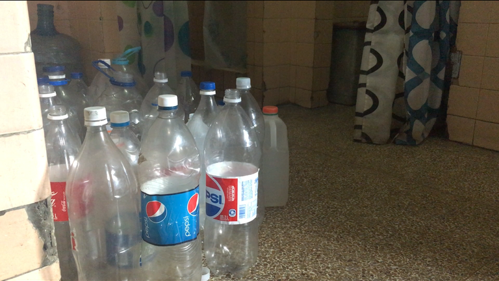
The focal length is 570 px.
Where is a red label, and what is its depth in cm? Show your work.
Location: (59, 201)
Edges: (57, 182), (61, 220)
Size in the image = √((61 - 57)² + (220 - 182)²) = 38 px
Actual size ≈ 7.0 cm
Distance from the camera = focal length · actual size / size in the image = 570 · 7.0 / 38 = 105.0 cm
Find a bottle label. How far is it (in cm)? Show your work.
Location: (170, 217)
Edges: (142, 229), (199, 206)
Size in the image = √((199 - 142)² + (229 - 206)²) = 61 px
Actual size ≈ 10.9 cm
Distance from the camera = focal length · actual size / size in the image = 570 · 10.9 / 61 = 101.9 cm
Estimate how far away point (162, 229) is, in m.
1.02
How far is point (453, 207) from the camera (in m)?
1.45
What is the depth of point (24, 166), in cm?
90.8
